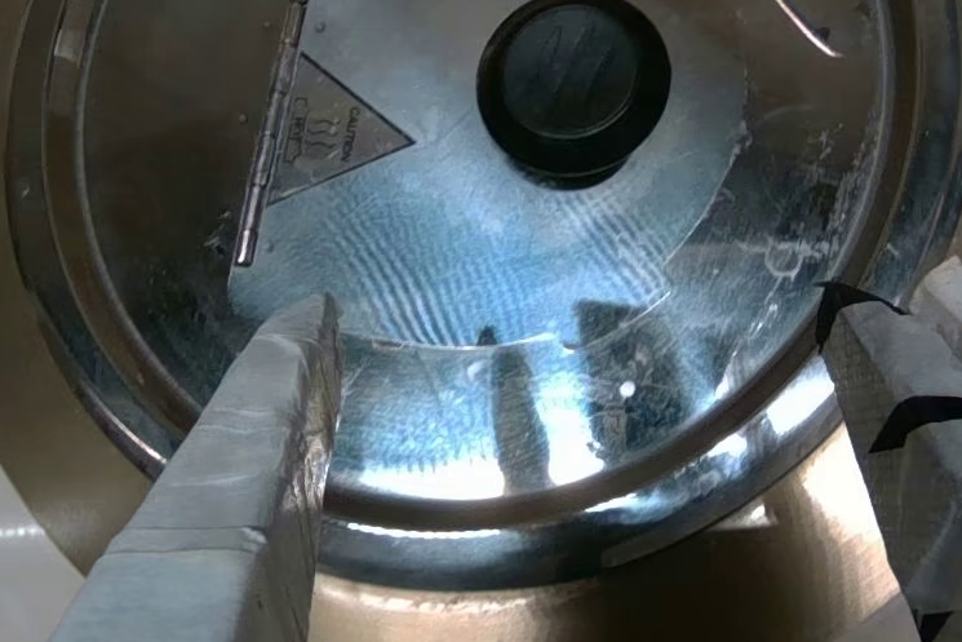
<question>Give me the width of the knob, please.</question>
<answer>42 mm</answer>
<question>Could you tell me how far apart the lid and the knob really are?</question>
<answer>43 mm</answer>
